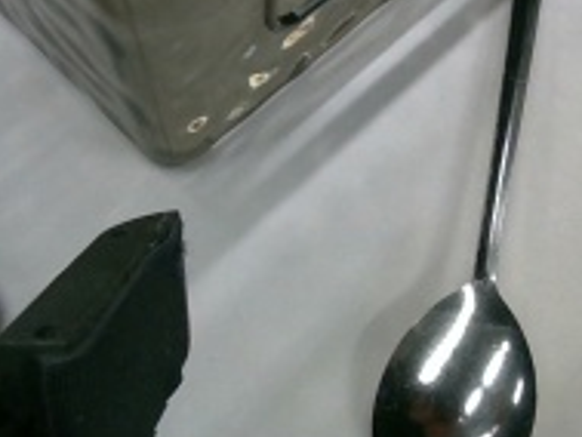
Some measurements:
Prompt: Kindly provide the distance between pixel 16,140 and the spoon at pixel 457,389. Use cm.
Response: Close to 12.8 cm.

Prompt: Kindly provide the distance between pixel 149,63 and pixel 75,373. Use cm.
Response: Close to 7.8 cm.

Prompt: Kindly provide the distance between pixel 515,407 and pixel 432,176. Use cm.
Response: Close to 6.4 cm.

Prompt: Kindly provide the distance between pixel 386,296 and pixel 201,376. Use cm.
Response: Close to 4.9 cm.

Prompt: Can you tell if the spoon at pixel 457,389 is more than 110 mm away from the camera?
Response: yes

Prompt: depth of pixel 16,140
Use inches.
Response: Roughly 7.1 in.

